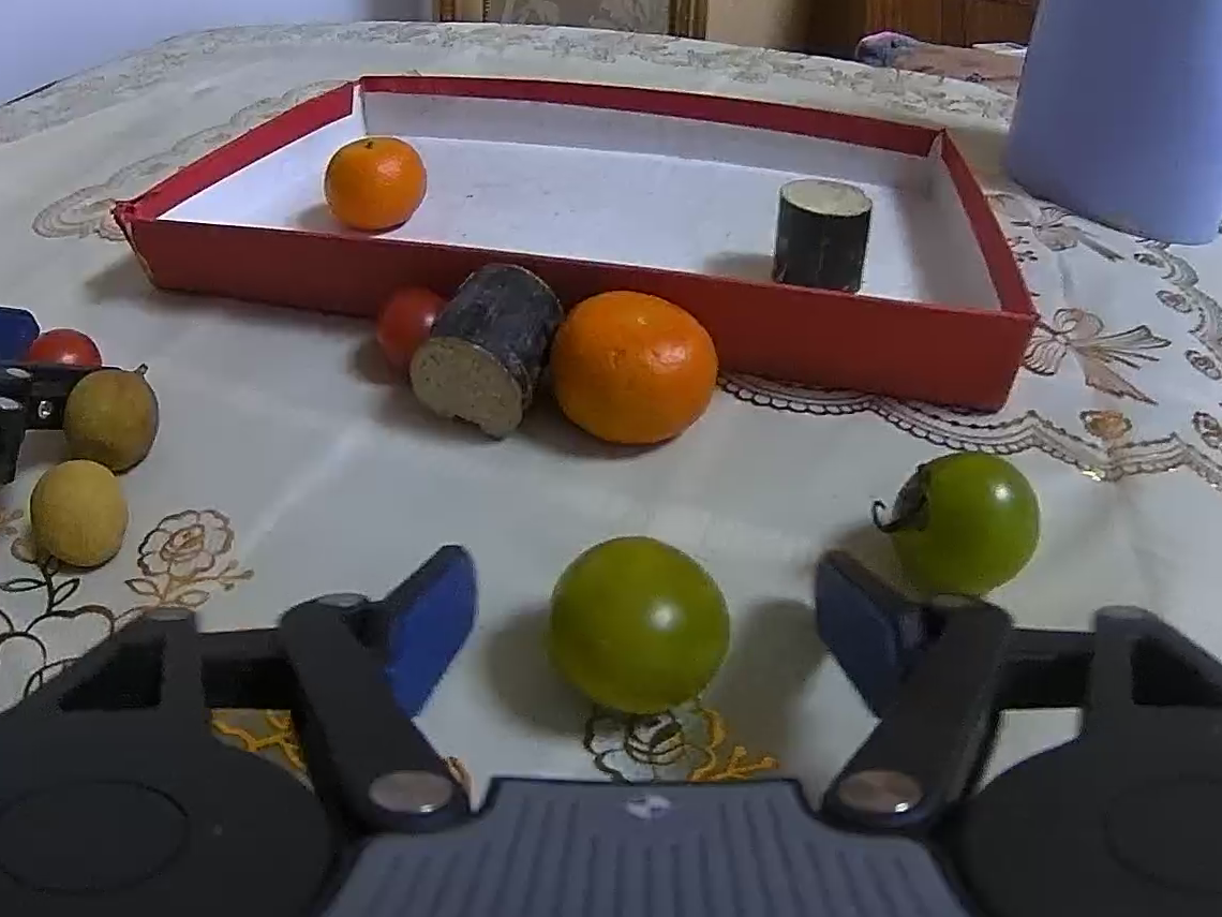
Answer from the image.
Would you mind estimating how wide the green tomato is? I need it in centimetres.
about 3.1cm
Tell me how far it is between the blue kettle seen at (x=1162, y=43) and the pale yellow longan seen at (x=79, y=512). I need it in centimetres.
about 49.3cm
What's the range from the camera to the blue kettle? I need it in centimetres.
about 33.5cm
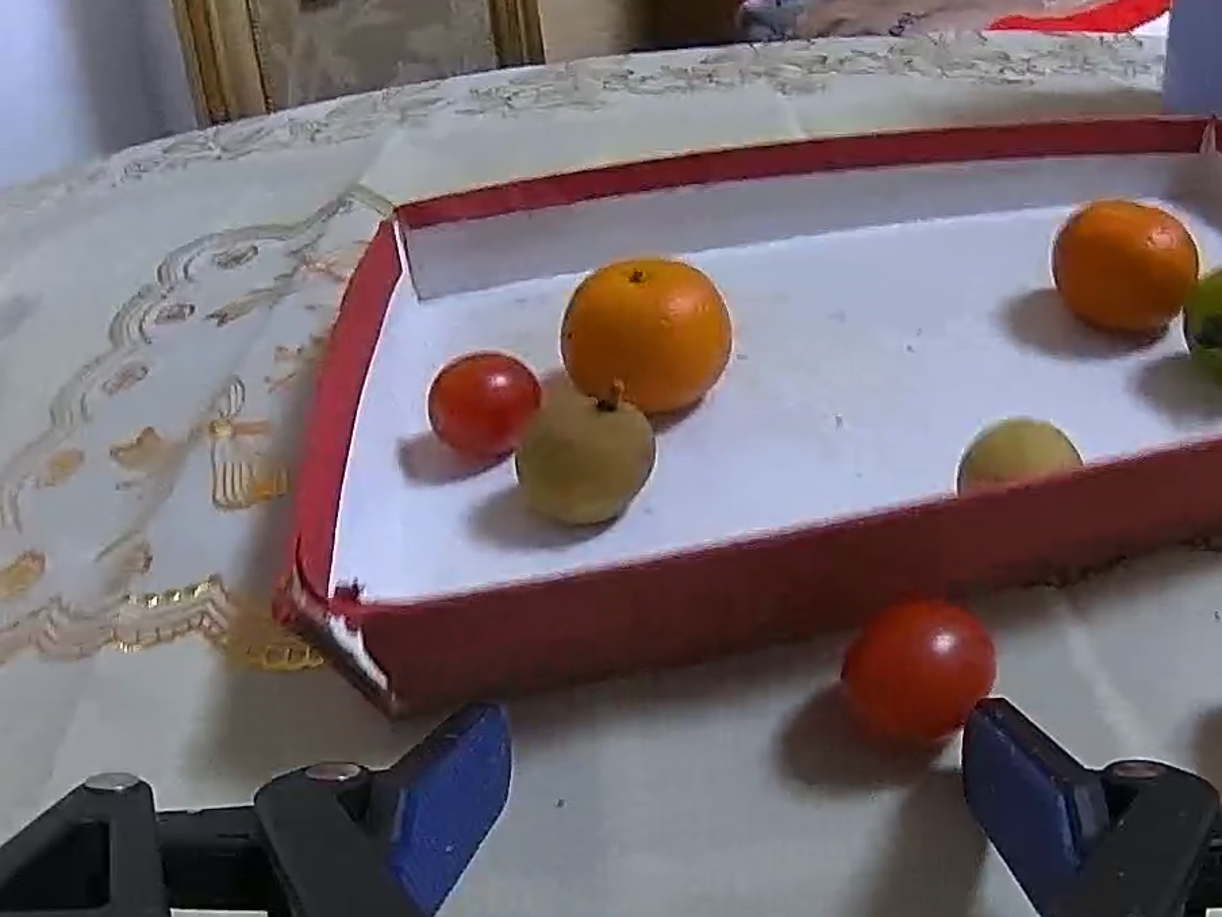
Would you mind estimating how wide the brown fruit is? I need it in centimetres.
about 2.8cm
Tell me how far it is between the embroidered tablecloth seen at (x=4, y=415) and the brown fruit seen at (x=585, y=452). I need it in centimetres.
about 24.0cm
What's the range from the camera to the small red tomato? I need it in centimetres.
about 23.4cm
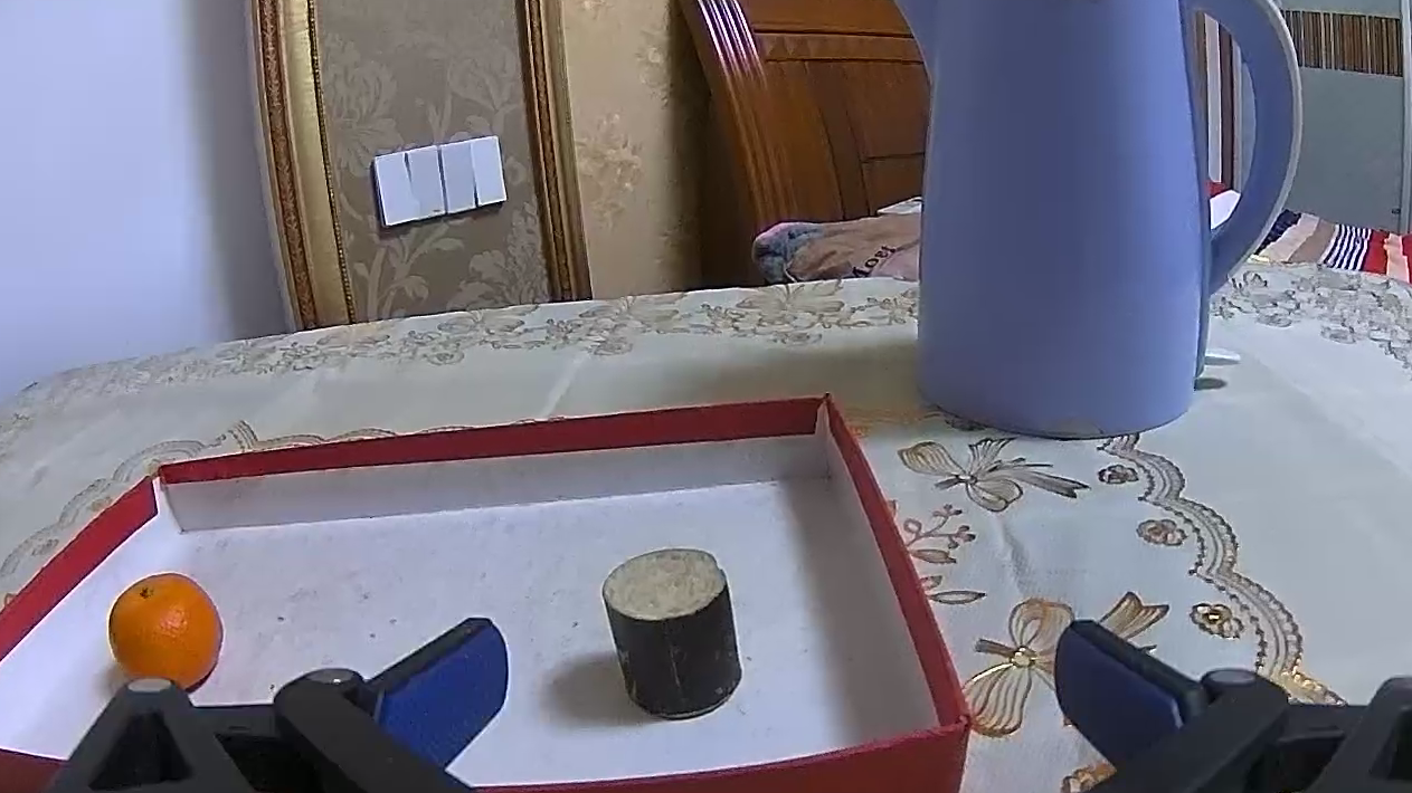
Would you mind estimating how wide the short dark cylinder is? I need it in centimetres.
about 3.2cm
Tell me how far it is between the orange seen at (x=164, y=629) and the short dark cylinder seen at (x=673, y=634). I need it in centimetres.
about 17.3cm
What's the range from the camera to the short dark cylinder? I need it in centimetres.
about 20.3cm
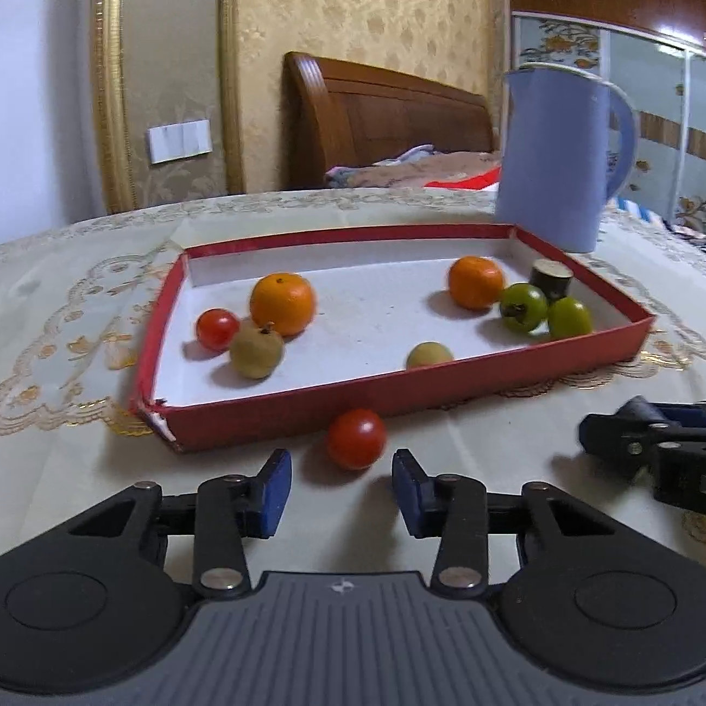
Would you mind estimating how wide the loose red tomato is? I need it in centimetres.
about 2.5cm
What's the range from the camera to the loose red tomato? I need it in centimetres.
about 16.2cm
